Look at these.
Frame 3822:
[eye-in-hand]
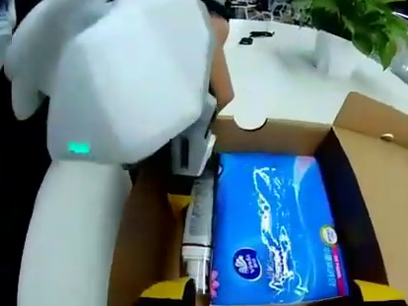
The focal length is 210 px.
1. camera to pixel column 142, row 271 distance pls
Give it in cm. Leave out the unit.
12.8
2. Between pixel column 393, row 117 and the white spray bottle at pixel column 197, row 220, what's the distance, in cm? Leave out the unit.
21.5
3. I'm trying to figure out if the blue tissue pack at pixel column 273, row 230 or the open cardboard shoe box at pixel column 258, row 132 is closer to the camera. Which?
blue tissue pack
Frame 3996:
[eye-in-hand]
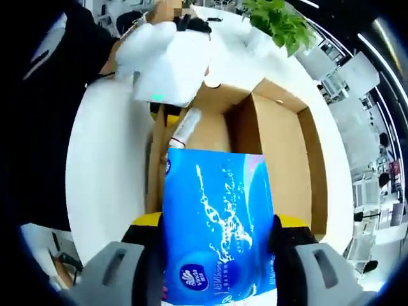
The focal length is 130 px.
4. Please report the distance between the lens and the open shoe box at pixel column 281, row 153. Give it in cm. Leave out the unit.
21.2
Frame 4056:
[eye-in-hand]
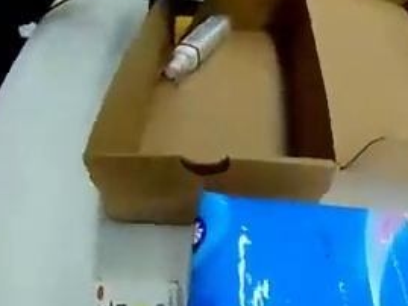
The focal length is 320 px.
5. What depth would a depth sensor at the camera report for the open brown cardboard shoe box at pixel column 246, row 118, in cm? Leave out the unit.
32.2
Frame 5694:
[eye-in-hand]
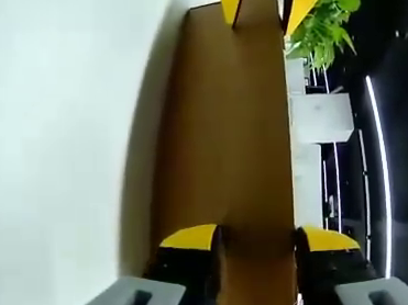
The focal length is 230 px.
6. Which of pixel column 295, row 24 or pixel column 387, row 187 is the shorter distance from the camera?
pixel column 295, row 24
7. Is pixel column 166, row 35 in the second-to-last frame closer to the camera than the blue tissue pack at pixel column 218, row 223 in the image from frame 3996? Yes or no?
No
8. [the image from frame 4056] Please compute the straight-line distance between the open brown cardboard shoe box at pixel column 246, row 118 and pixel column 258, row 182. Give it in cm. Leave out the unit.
13.7
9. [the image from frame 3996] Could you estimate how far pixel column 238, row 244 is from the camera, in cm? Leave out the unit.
7.4
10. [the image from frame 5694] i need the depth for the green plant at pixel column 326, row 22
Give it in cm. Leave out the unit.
53.5
